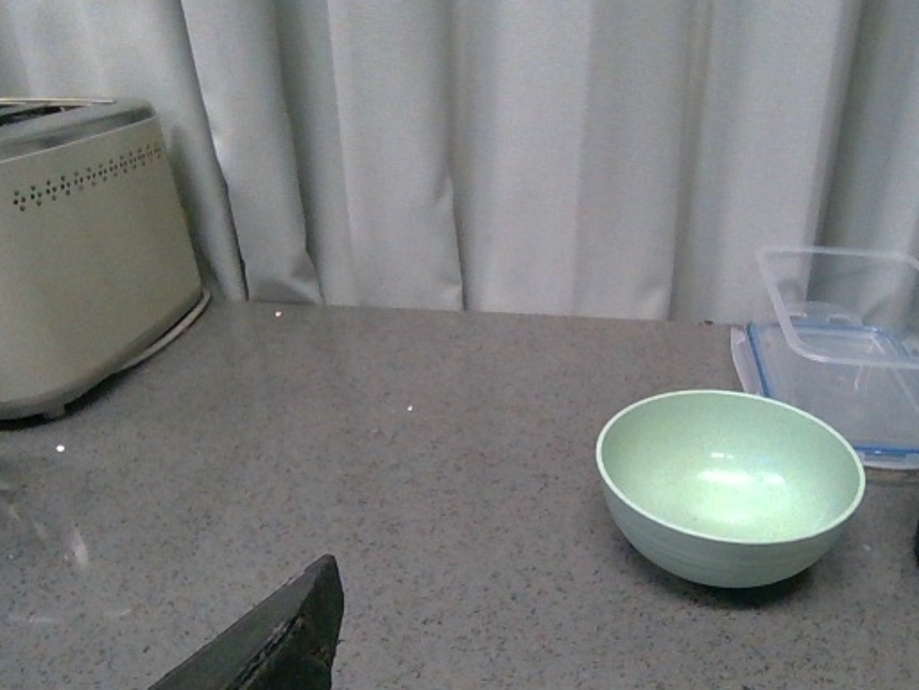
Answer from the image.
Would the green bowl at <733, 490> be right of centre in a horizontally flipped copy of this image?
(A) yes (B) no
B
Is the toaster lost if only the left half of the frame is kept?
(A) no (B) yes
A
